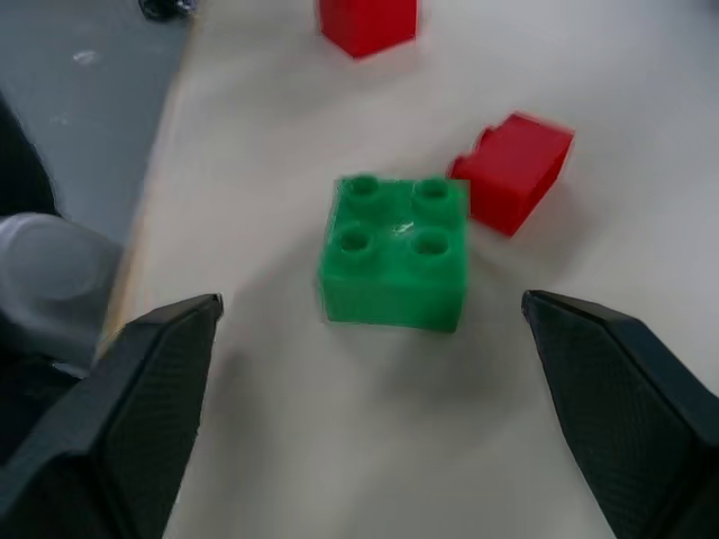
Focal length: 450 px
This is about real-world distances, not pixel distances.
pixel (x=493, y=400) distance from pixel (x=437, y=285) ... 27 millimetres.
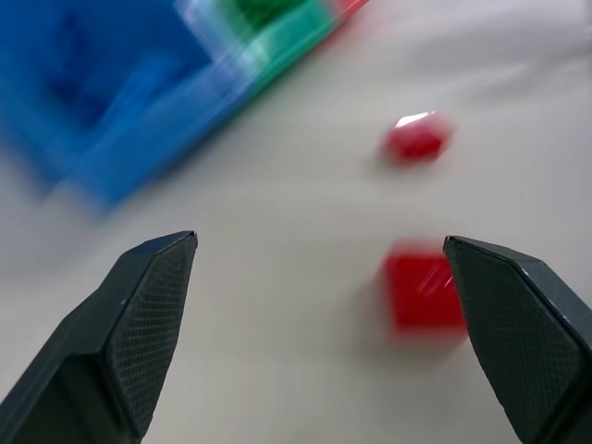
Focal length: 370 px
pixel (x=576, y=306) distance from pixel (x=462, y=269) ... 30 millimetres.
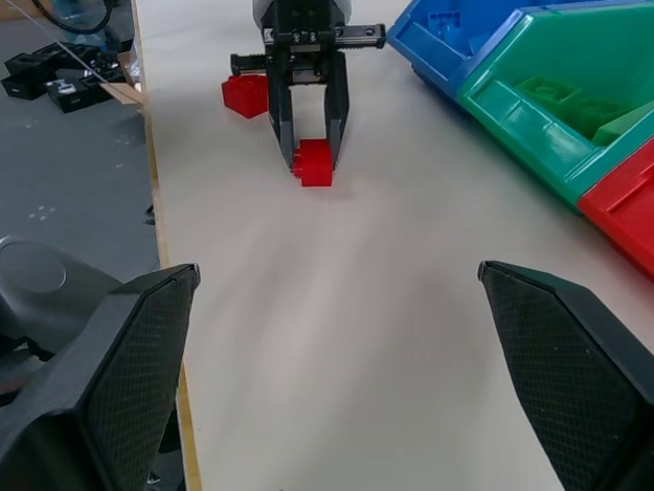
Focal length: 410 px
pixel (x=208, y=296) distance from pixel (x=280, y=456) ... 81 millimetres.
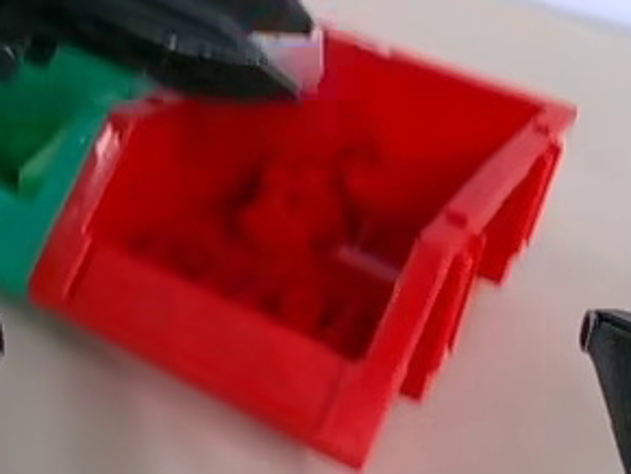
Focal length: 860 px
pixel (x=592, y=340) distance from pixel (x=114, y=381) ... 201 millimetres.
